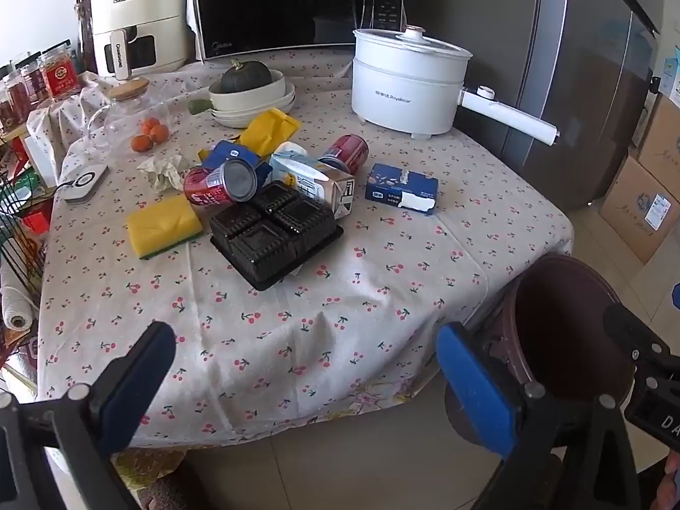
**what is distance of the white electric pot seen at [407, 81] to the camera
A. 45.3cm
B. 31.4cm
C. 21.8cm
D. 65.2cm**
A. 45.3cm

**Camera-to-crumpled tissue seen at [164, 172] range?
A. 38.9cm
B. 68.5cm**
A. 38.9cm

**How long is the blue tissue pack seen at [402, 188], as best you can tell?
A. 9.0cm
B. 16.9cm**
A. 9.0cm

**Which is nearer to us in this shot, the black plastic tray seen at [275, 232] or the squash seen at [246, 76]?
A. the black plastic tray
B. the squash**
A. the black plastic tray

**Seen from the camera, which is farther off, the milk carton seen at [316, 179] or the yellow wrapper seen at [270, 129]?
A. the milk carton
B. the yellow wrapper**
B. the yellow wrapper

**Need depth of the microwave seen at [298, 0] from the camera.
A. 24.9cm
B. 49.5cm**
B. 49.5cm

